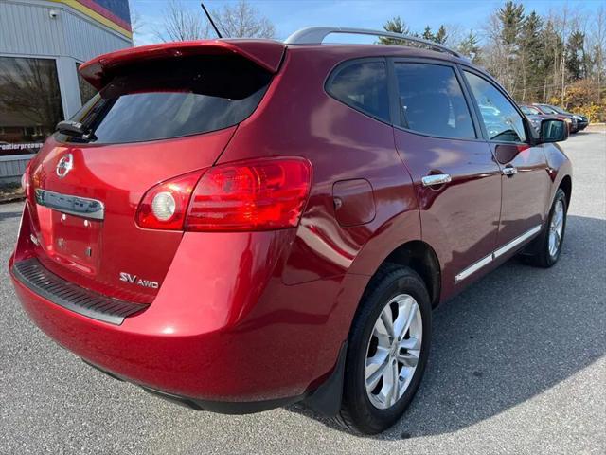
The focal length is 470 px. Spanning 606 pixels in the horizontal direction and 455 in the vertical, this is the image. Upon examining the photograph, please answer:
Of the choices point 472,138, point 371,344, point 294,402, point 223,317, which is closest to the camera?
point 223,317

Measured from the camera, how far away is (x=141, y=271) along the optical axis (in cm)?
173

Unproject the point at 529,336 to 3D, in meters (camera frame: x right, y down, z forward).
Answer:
(1.55, 0.74, 3.19)

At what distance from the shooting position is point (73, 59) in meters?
10.4

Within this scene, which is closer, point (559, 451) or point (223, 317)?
point (223, 317)

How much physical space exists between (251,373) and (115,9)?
14065mm

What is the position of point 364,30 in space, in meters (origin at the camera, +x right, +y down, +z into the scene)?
(0.34, -1.08, 2.56)

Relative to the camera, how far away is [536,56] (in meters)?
48.7

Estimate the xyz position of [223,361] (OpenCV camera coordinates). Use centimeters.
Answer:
(-27, 45, 158)

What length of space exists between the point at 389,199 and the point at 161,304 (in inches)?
40.9

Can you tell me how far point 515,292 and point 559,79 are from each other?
4977 centimetres

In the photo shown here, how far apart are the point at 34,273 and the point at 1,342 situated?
134 centimetres

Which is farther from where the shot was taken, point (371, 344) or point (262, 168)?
point (371, 344)

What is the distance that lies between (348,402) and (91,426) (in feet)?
4.24

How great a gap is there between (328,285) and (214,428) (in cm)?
109

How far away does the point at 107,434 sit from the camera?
2.25 meters

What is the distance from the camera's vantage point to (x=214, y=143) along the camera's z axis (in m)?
1.65

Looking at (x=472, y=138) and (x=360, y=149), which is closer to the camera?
(x=360, y=149)

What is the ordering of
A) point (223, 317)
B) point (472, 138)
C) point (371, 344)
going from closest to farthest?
1. point (223, 317)
2. point (371, 344)
3. point (472, 138)

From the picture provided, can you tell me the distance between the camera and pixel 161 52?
192 cm

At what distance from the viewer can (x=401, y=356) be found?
7.64ft

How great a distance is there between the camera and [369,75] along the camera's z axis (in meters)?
2.25

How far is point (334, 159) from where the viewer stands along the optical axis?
1.82 meters
